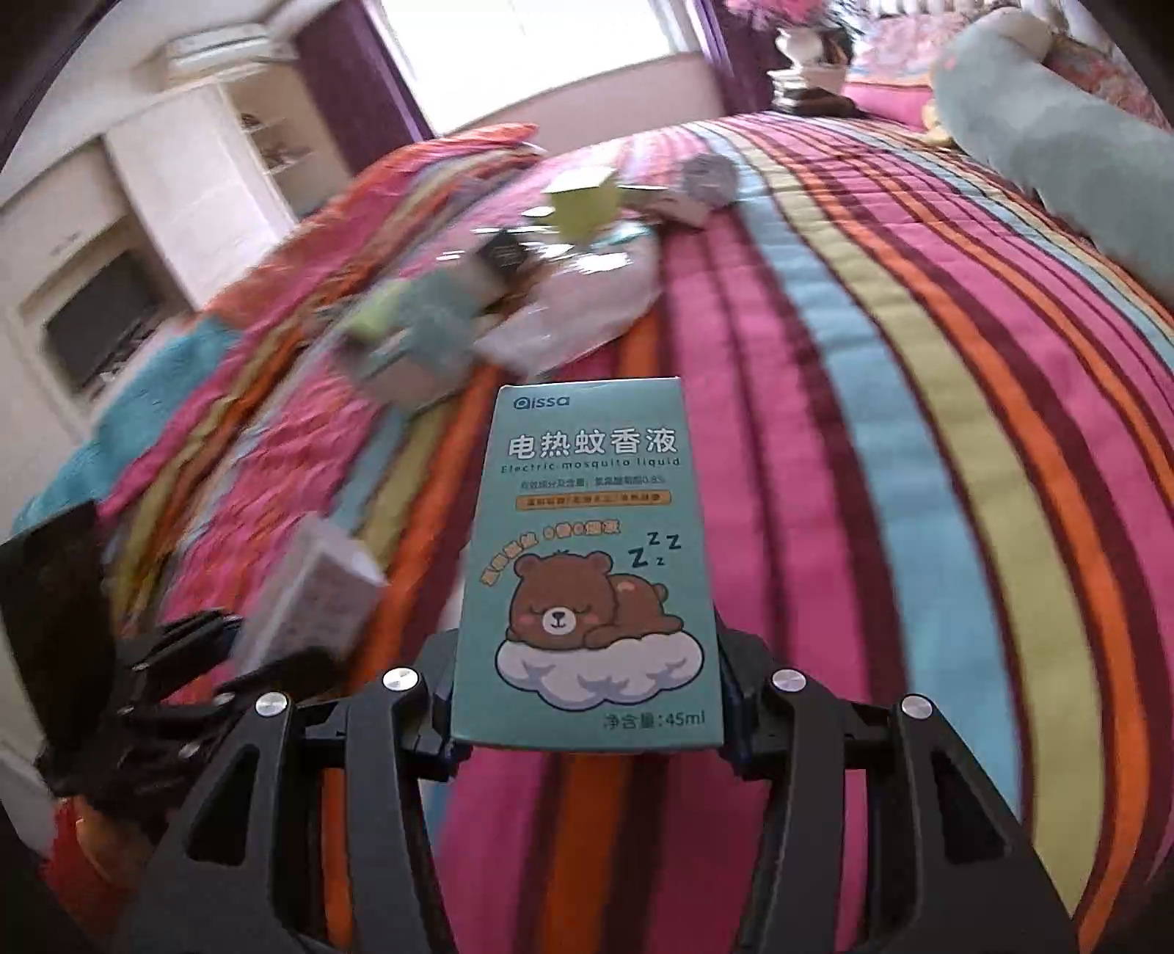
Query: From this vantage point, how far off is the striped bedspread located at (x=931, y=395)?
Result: 14.9 cm
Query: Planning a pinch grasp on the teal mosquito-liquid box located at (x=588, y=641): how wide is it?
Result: 4.6 cm
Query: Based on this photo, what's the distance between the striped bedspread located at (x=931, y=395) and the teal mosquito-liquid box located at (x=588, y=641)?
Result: 17.1 cm
